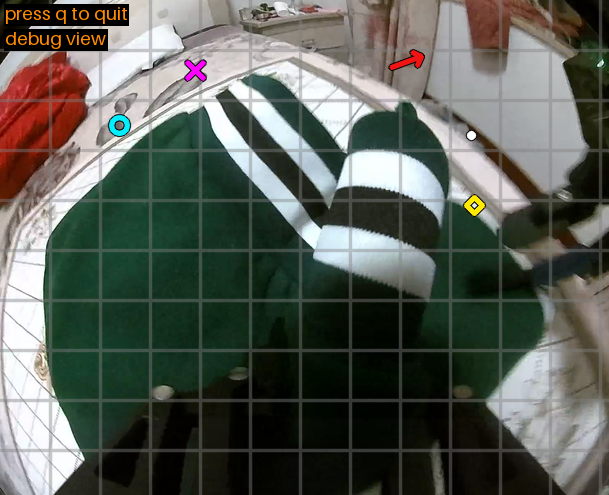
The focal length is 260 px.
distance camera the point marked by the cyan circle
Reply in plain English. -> The point marked by the cyan circle sits 426 mm from the camera.
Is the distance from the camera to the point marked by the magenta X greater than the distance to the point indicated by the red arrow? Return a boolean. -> false
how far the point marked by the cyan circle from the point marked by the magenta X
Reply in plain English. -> The straight-line distance between the point marked by the cyan circle and the point marked by the magenta X is 244 mm.
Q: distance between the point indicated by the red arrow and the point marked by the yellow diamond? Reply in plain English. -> A straight line from the point indicated by the red arrow to the point marked by the yellow diamond would be 1084 mm long.
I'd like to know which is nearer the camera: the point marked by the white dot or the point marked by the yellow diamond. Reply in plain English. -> Checking the point marked by the white dot against the point marked by the yellow diamond, the one with less depth is the point marked by the yellow diamond.
